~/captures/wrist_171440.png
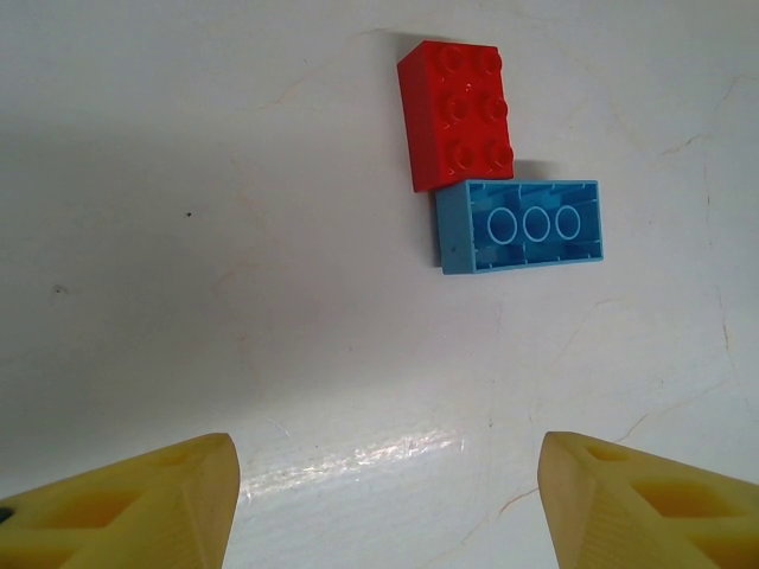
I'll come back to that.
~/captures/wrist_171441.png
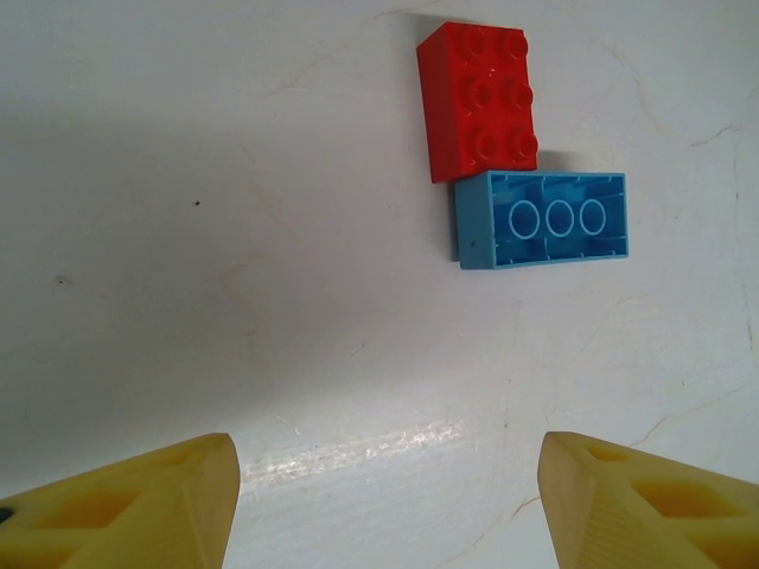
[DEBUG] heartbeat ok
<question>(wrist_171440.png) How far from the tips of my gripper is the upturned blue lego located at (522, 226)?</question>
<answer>Approximately 103 millimetres.</answer>
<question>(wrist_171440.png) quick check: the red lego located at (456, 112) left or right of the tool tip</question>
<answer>Right.</answer>
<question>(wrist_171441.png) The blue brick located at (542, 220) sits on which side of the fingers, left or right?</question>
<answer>Right.</answer>
